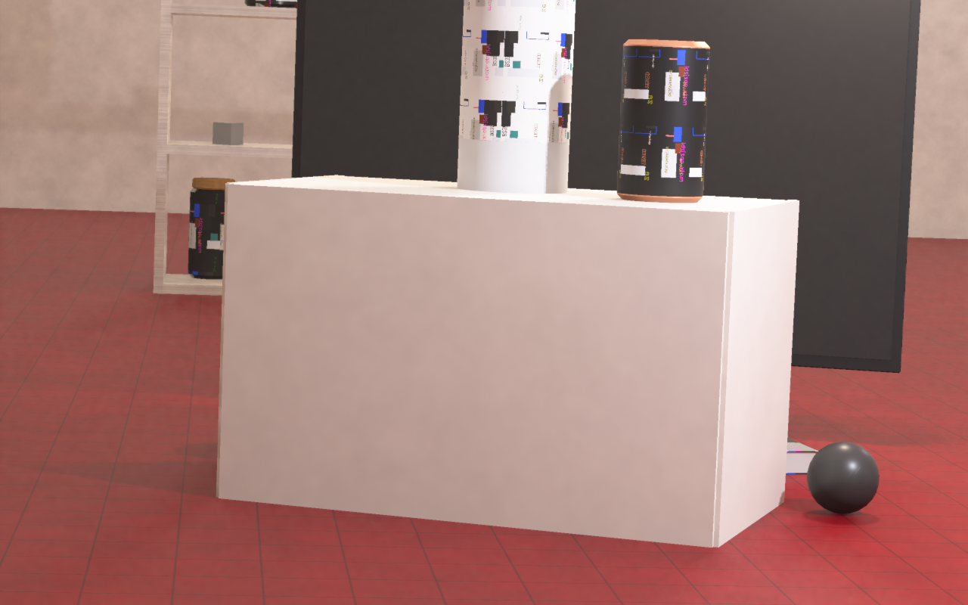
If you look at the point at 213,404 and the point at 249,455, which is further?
the point at 213,404

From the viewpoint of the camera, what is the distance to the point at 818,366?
7.864 feet

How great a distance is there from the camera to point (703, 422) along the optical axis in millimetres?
1835

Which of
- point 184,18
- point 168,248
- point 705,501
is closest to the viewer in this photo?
point 705,501

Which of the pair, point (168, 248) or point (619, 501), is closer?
point (619, 501)

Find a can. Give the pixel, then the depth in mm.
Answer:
[663,121], 1907 mm

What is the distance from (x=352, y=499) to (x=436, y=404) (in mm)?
102

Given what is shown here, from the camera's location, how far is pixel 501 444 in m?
1.886

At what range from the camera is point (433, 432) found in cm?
190.3

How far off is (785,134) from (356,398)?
64.3 centimetres

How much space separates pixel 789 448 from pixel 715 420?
39.2 cm

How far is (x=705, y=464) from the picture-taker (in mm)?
1837

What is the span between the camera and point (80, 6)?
5.463 metres

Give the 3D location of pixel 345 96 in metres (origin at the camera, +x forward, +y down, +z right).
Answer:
(2.481, -0.201, -0.135)

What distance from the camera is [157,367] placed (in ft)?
9.118

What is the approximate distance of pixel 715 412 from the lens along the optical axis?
183.1 centimetres

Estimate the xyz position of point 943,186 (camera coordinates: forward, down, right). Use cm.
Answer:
(569.3, -26.0, 103.0)

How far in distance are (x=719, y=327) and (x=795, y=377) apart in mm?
1106
